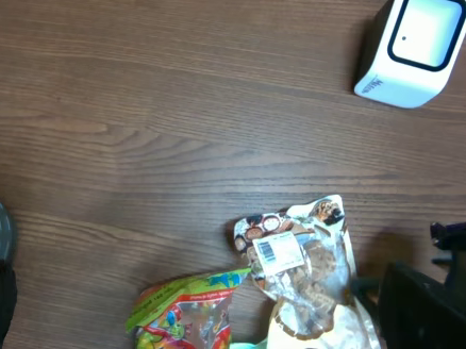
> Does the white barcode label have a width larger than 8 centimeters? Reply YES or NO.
NO
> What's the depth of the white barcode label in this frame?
Estimated at 40.3 centimeters.
